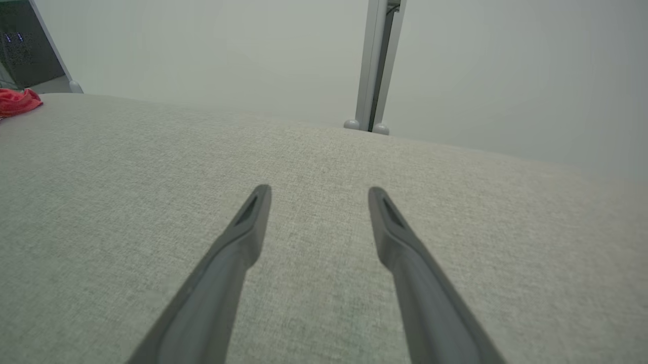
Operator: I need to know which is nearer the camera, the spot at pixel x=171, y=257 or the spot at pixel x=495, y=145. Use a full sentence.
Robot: Comparing how far the spot at pixel x=171, y=257 and the spot at pixel x=495, y=145 are from the camera, the nearer is the spot at pixel x=171, y=257.
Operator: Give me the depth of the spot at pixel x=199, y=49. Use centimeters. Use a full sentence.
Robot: The spot at pixel x=199, y=49 sits 60.1 centimetres from the camera.
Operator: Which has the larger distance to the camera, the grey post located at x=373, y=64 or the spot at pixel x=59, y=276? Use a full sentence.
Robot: Comparing the grey post located at x=373, y=64 with the spot at pixel x=59, y=276, the object at greater depth is the grey post located at x=373, y=64.
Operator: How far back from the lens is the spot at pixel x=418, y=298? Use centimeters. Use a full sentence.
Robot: The range from the camera to the spot at pixel x=418, y=298 is 6.4 centimetres.
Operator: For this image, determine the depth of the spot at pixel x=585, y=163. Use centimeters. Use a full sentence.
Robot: Along the camera's viewing axis, the spot at pixel x=585, y=163 is 48.8 centimetres out.
